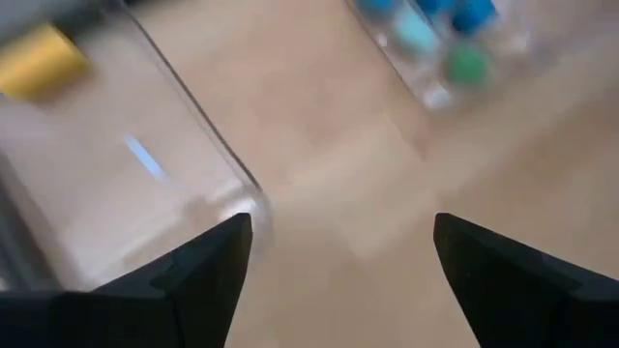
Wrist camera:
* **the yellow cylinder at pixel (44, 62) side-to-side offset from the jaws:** 21.6 centimeters to the left
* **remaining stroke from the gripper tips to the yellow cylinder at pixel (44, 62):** 15.6 centimeters
